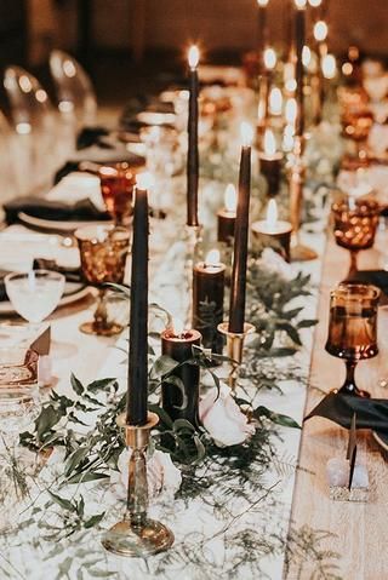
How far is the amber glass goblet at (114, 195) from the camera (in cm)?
228.7
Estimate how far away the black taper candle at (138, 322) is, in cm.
107.6
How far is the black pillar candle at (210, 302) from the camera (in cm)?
178.0
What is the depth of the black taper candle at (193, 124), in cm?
190.3
